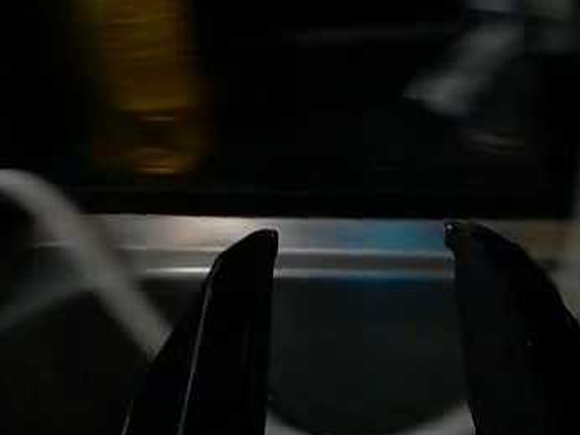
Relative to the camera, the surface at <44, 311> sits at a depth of 352 millimetres.
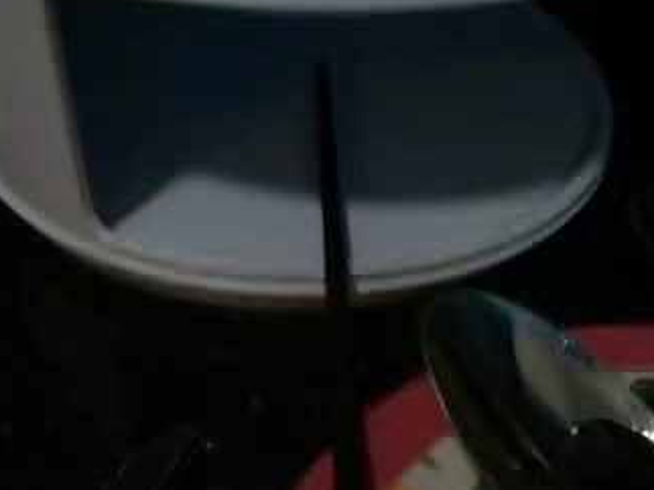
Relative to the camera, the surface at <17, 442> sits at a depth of 202 millimetres.
